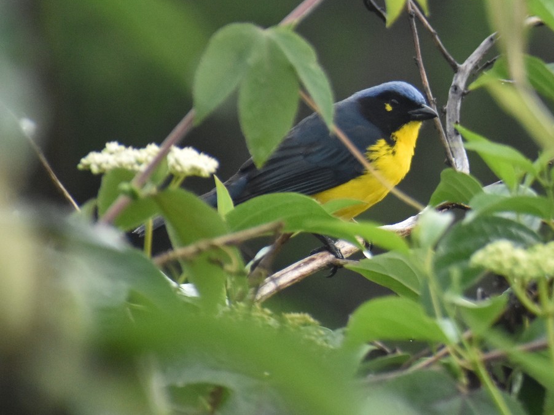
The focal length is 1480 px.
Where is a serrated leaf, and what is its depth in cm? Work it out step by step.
Pixel: (308, 220)
Endpoints: (236, 205), (405, 242)
Size in the image = sqrt((405 - 236)^2 + (242 - 205)^2) = 173 px
Actual size ≈ 6.5 cm
Distance from the camera = focal length * actual size / size in the image = 1480 * 6.5 / 173 = 55.6 cm
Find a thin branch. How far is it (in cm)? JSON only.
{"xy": [423, 76], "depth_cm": 69.9}
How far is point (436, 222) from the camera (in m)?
0.524
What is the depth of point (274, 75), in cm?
54.1
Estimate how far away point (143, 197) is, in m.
0.534
